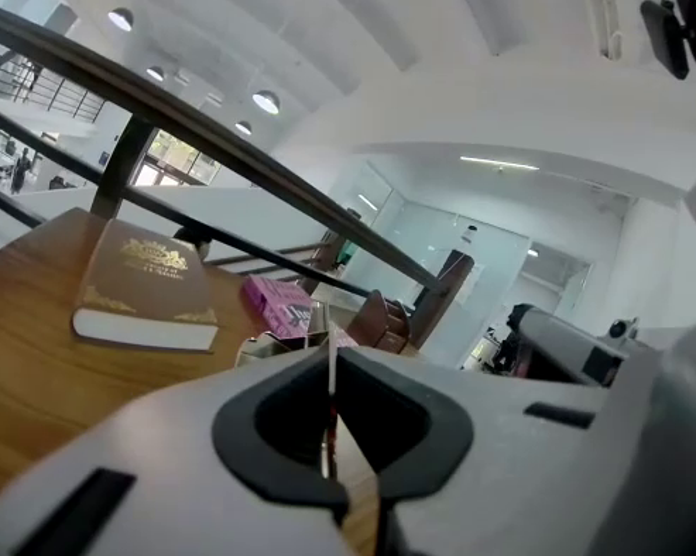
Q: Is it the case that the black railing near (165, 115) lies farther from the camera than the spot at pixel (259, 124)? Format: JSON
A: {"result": false}
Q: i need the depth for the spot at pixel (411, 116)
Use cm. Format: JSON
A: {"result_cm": 205.6}
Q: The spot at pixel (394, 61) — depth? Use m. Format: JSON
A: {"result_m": 2.209}
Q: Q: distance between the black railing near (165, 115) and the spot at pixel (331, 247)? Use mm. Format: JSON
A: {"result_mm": 2042}
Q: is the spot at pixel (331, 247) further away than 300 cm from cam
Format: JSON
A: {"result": false}
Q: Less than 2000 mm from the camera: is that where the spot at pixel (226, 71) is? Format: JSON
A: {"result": false}
